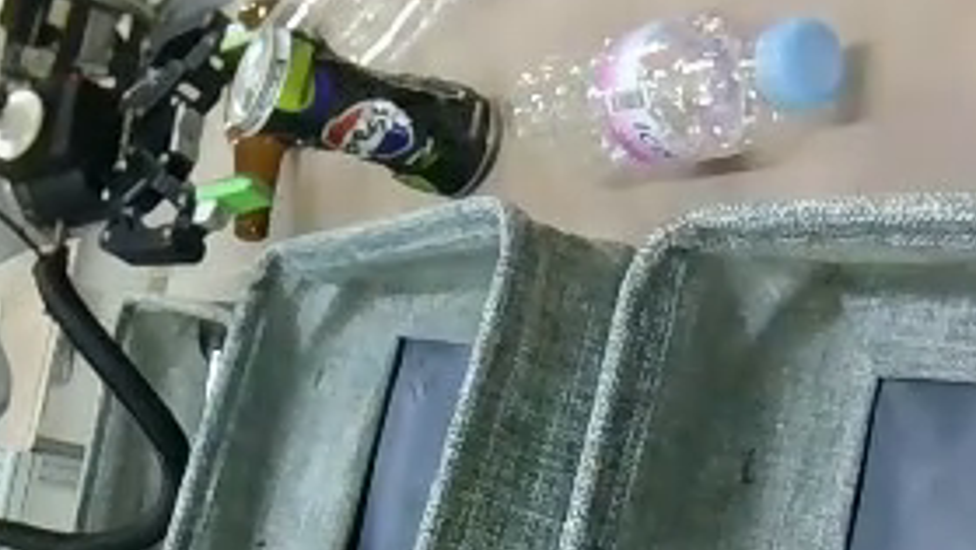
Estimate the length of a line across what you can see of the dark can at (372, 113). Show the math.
True size ≈ 14.0 cm
Edge pixels: (236, 73), (494, 150)
Size in pixels = √((494 − 236)² + (150 − 73)²) = 269 px
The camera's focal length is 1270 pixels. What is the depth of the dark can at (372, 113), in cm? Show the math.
Distance = focal length × true size / size in pixels = 1270 × 14.0 / 269 = 66.1 cm
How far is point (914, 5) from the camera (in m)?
0.395
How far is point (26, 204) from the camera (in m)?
0.710
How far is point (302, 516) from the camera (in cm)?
69.5
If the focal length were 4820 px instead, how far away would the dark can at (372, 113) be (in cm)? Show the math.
Distance = focal length × true size / size in pixels = 4820 × 14.0 / 269 = 250.9 cm
